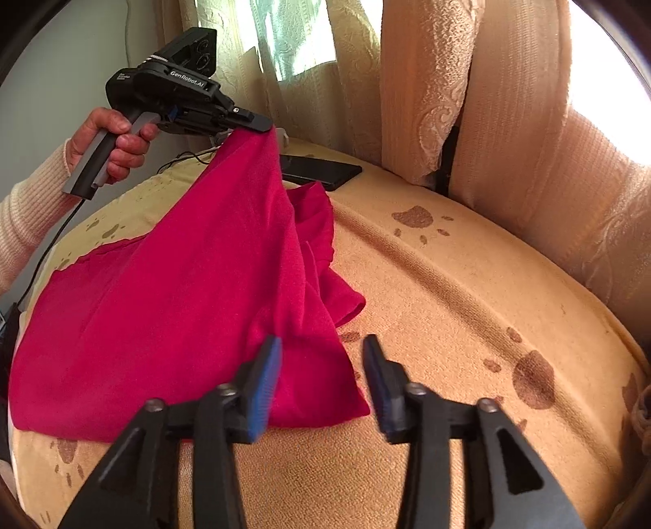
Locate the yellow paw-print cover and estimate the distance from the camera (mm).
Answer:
[468,293], 152 mm

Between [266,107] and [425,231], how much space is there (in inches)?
21.59

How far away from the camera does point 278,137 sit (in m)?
0.392

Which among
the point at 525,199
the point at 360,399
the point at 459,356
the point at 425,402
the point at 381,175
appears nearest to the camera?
the point at 425,402

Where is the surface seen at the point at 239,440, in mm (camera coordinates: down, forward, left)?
(50, 62, 25)

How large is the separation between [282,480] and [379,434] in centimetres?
5.6

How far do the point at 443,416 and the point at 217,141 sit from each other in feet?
1.925

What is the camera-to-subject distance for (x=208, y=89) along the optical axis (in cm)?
15.7

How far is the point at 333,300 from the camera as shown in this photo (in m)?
0.157

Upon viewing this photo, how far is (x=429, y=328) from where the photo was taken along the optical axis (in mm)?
150

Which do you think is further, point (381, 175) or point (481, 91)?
point (381, 175)

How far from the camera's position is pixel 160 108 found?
164mm

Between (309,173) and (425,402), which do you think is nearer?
(425,402)

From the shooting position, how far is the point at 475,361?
12.8 centimetres

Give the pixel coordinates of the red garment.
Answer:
[171,309]

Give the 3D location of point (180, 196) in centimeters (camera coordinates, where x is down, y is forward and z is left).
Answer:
(-13.2, 35.0, 23.0)

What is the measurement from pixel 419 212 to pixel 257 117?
19.1 centimetres

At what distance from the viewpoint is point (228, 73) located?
0.454m

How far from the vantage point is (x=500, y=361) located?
0.124m
